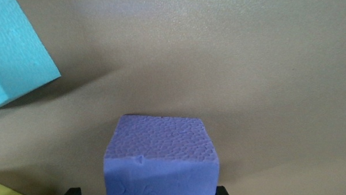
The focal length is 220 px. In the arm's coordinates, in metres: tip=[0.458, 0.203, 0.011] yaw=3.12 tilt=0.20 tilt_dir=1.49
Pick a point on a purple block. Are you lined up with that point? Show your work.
Purple block: pixel (161, 179)
Spot straight below the gripper: (148, 189)
Error right in the image ~ 0.010 m
Error up in the image ~ 0.037 m
Image right, in the arm's axes = (cos(yaw), sin(yaw)) = (cos(3.12), sin(3.12)) = (-1.000, 0.022)
Image up, in the arm's axes = (-sin(yaw), cos(yaw)) = (-0.022, -1.000)
Move = error right * image right + error up * image up = 0.010 * (-1.000, 0.022) + 0.037 * (-0.022, -1.000) = (-0.011, -0.037) m
New position = tip + move = (0.458, 0.203) + (-0.011, -0.037) = (0.447, 0.166) m
Distance to move = sqrt((-0.011)**2 + (-0.037)**2) = 0.039 m
Lined up (within 0.02 m)? 0.039 >= 0.02, so no
